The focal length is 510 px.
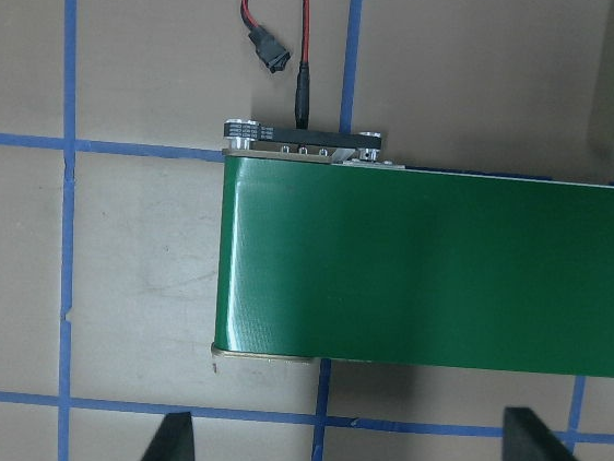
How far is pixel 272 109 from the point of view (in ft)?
1.441

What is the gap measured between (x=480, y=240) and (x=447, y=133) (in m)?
0.109

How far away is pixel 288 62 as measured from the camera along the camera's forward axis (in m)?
0.434

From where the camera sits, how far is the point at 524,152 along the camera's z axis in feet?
1.465

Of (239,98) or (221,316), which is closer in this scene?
(221,316)

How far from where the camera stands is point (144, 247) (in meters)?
0.453

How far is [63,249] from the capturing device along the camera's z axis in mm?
453

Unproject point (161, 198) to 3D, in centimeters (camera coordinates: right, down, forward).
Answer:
(-12.9, -2.8, 44.8)

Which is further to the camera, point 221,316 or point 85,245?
point 85,245

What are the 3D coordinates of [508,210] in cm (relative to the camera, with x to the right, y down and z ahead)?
(15.2, -1.5, 38.4)

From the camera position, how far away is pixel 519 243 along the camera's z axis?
1.269ft

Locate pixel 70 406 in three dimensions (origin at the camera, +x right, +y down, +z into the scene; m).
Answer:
(-0.222, 0.166, 0.471)

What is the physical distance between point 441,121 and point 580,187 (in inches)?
4.87

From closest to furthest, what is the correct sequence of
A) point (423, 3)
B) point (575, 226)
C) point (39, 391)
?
point (575, 226) < point (423, 3) < point (39, 391)

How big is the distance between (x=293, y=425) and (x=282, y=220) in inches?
8.45

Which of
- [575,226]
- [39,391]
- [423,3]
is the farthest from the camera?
[39,391]

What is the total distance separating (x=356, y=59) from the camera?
435 millimetres

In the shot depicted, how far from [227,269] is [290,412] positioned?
174 millimetres

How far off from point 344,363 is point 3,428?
328mm

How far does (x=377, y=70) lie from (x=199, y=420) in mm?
357

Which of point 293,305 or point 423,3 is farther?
point 423,3

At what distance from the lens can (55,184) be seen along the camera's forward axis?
1.462 ft

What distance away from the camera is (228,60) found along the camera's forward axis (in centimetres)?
43.4
